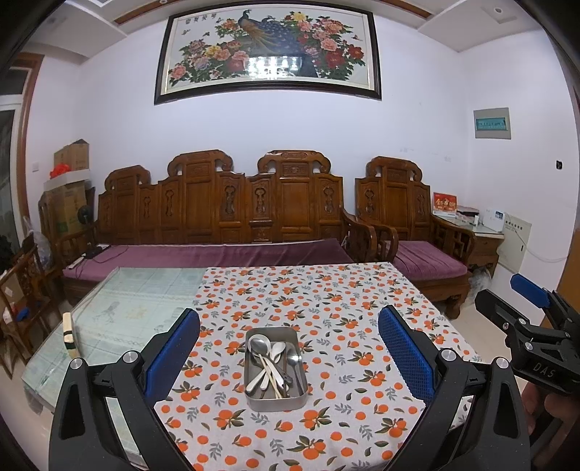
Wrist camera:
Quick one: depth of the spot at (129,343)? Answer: about 47.5 cm
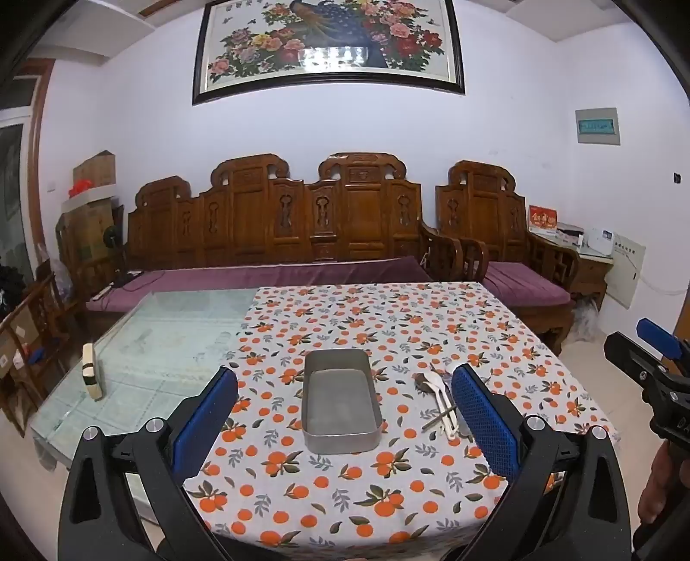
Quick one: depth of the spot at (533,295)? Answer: about 104.8 cm
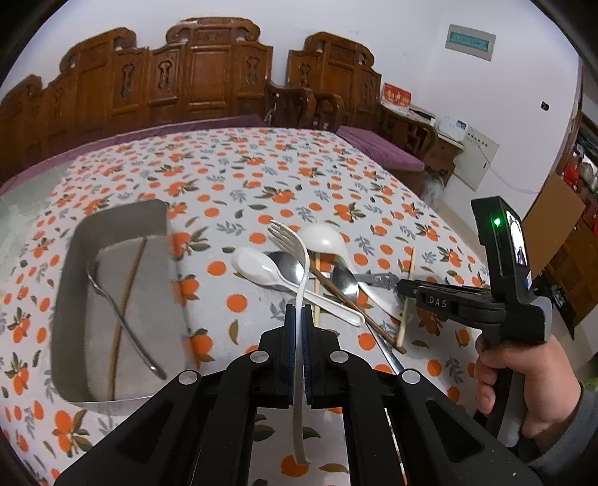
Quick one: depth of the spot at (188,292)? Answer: about 21.0 cm
